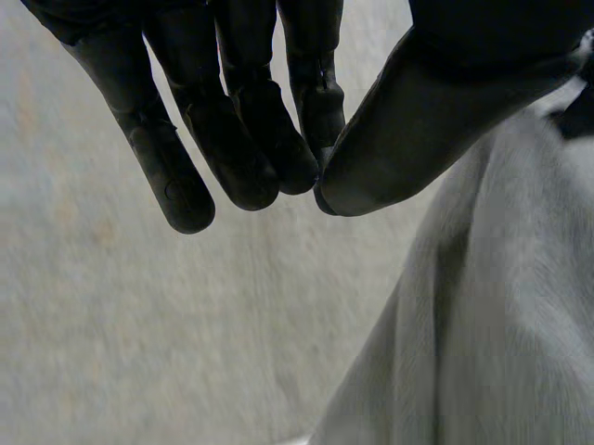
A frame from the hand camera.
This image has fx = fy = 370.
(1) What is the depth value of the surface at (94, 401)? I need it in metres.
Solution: Approximately 0.541 m
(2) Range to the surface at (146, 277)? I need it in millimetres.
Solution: Approximately 595 mm
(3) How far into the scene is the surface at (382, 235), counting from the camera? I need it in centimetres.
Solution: Approximately 79.9 cm
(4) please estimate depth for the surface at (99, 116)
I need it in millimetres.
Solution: Approximately 596 mm
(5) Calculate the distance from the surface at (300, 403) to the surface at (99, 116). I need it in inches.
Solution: Approximately 24.1 in
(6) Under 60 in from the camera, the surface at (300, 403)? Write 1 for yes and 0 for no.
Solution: 1
